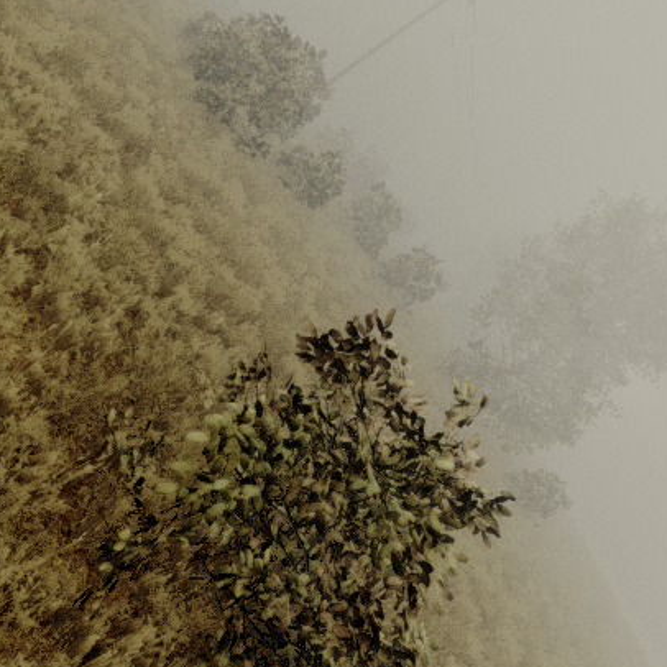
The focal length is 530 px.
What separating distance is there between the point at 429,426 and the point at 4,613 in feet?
39.9

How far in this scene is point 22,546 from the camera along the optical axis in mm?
3542

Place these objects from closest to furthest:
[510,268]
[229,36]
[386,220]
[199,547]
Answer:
[199,547] → [229,36] → [386,220] → [510,268]

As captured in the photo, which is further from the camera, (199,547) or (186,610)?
(199,547)

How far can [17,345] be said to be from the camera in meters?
4.73

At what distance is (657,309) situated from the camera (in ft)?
76.7

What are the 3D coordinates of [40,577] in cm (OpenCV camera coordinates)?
(-183, 153, 344)

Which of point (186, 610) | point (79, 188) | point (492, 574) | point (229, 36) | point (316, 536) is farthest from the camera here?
point (229, 36)

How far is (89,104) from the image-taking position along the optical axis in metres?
7.94

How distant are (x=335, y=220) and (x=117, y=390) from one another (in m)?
18.8

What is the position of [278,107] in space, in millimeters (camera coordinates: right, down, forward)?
(-1486, -6309, 14598)

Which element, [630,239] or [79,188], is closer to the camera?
[79,188]

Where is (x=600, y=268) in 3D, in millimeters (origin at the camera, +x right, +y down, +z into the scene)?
(13097, -3205, 24952)

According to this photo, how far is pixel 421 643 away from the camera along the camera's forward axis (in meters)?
3.49

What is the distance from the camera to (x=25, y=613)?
10.2 ft

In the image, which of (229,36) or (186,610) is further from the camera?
(229,36)

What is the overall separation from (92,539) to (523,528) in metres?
18.9

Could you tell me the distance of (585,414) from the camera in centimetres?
2345

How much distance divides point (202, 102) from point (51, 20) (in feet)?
19.3

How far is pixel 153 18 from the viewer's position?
569 inches

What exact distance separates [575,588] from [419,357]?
1233 cm

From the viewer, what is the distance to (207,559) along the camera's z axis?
464 centimetres
